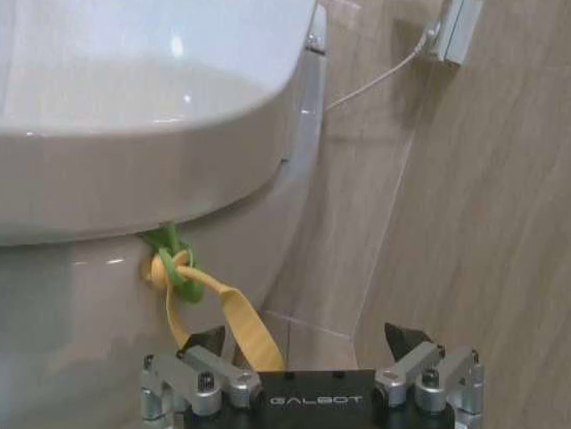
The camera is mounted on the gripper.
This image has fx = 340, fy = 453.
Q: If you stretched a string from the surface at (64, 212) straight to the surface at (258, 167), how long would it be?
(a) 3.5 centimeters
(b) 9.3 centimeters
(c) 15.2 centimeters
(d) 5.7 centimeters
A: c
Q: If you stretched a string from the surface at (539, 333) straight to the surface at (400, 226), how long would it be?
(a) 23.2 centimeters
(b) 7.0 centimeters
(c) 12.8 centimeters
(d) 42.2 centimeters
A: d
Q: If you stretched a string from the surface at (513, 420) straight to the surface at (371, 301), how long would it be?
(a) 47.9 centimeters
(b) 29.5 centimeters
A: a
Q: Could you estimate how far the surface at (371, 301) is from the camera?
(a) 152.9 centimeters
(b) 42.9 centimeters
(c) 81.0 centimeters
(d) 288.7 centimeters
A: c
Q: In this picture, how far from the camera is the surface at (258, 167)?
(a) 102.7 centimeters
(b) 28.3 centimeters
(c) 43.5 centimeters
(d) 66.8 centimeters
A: b
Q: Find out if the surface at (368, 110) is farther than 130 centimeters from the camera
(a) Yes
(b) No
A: b
